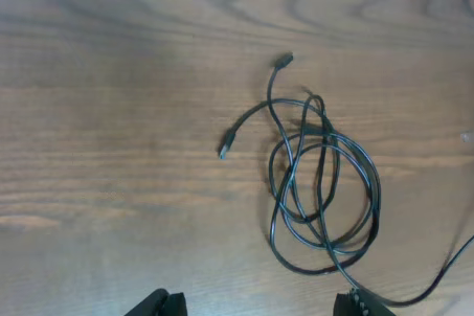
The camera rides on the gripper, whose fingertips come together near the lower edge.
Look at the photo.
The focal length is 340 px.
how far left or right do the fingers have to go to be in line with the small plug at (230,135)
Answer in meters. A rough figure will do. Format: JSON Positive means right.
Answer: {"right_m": -0.04}
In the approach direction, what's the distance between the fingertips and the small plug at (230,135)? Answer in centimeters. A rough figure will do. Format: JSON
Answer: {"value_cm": 32}
